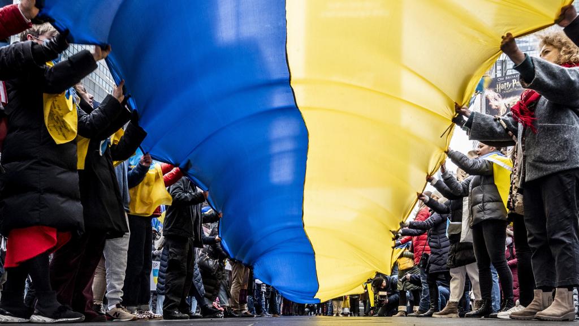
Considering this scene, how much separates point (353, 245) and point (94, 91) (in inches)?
1833

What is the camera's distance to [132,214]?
5.73 meters

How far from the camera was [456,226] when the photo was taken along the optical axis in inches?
282

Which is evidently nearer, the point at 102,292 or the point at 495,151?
the point at 102,292

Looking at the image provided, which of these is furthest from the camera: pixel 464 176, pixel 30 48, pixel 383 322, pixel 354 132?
pixel 464 176

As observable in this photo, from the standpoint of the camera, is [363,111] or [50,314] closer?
[50,314]

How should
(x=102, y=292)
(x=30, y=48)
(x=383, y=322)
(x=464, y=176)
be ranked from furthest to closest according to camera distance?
(x=464, y=176) → (x=102, y=292) → (x=383, y=322) → (x=30, y=48)

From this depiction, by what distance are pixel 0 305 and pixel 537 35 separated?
4.43 metres

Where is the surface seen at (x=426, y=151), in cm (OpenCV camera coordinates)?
(160, -13, 650)

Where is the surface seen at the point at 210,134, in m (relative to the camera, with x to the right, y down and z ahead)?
(-0.90, -0.32, 6.31)

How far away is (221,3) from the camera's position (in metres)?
4.71

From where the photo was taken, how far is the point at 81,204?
13.2 ft

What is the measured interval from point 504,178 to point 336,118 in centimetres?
199

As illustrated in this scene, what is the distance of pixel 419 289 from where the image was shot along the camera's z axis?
11664mm

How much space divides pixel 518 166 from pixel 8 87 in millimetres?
3843

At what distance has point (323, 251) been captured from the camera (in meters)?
11.1

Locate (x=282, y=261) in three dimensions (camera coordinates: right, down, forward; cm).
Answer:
(-16, 217, 1228)

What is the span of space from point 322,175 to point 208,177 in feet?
6.04

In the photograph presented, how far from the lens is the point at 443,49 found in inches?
194

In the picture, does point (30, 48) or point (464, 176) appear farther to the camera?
point (464, 176)

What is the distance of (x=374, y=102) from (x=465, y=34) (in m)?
1.51

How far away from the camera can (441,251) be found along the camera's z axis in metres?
8.56

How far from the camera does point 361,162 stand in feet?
23.5
